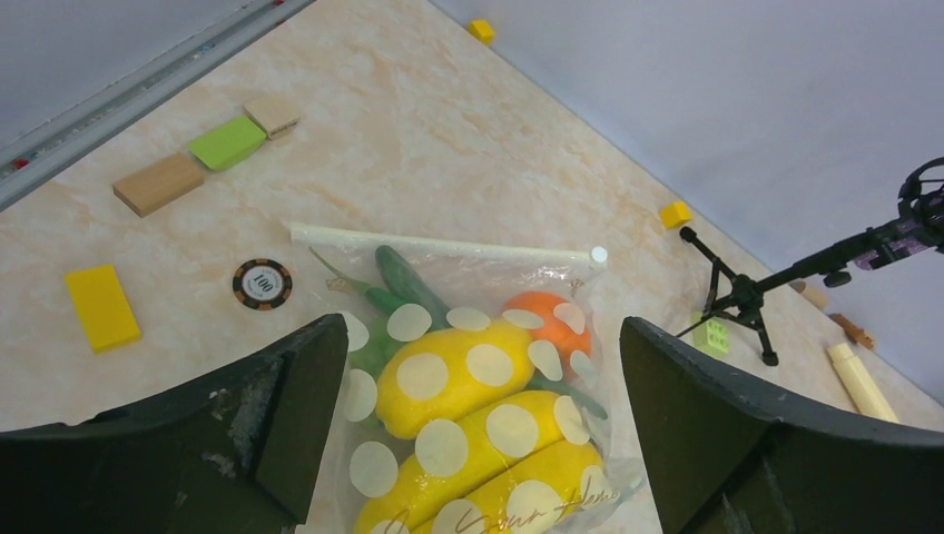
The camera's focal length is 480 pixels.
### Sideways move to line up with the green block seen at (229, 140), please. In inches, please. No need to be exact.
left 8 inches

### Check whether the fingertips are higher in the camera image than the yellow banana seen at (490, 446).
yes

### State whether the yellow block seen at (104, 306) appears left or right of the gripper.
left

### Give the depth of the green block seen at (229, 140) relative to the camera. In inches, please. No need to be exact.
around 14 inches

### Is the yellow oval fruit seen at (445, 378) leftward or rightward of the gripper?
left

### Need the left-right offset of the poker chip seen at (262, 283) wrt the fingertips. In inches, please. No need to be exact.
left 6 inches

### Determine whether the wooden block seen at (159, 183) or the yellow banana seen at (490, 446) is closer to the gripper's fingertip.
the yellow banana

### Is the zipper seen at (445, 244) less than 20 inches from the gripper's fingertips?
yes

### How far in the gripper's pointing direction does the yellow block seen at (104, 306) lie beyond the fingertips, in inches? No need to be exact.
around 3 inches

